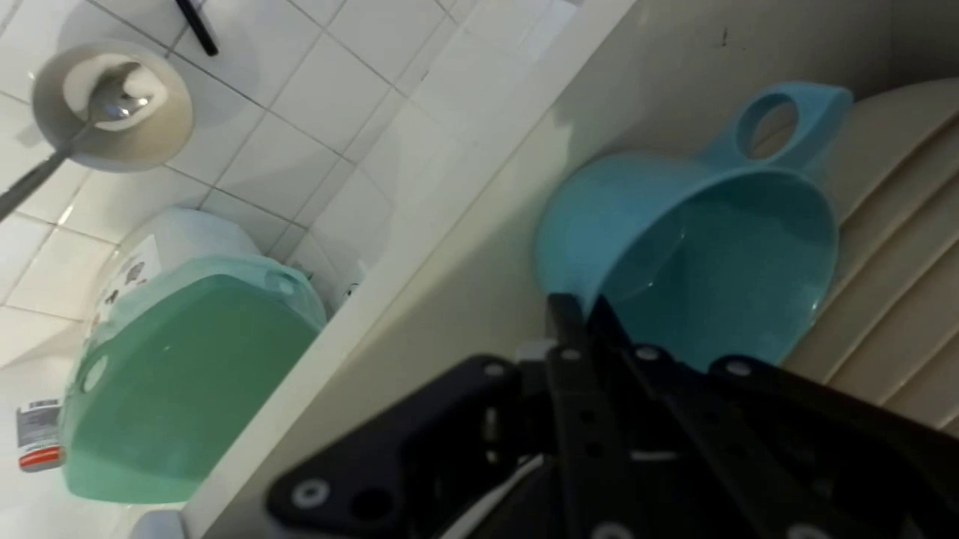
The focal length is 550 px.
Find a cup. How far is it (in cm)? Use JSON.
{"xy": [697, 231], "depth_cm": 22.1}
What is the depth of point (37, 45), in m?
0.492
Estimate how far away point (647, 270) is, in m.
0.234
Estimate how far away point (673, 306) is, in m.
0.229
